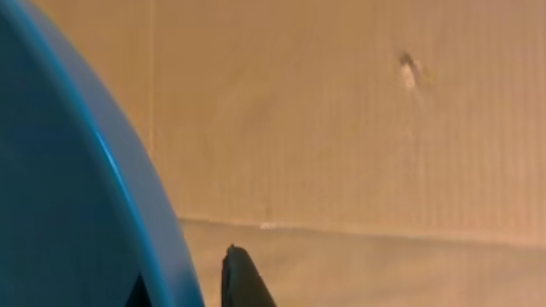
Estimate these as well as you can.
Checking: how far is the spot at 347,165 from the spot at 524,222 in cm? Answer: ~11.0 centimeters
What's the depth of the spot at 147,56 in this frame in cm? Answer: ~39.8 centimeters
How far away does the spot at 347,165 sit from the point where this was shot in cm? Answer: ~36.1 centimeters
